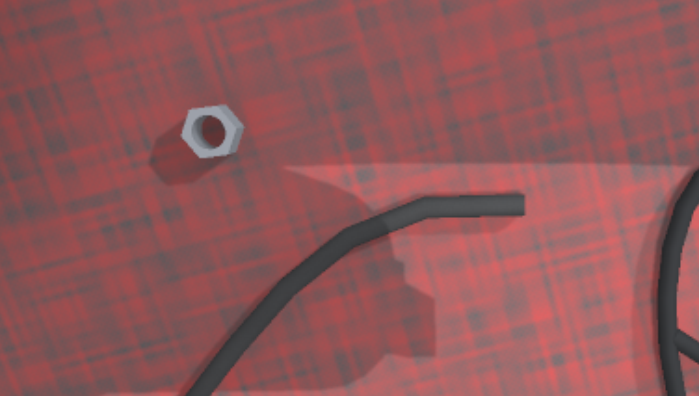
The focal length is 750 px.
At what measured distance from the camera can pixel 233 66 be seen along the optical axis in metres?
0.21

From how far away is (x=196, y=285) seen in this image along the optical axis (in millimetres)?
224

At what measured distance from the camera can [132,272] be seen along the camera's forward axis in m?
0.23

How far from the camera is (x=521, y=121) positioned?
200mm

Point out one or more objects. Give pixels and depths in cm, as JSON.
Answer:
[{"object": "nut", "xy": [199, 142], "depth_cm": 21.3}]

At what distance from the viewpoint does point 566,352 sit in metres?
0.21

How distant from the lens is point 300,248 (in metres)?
0.22
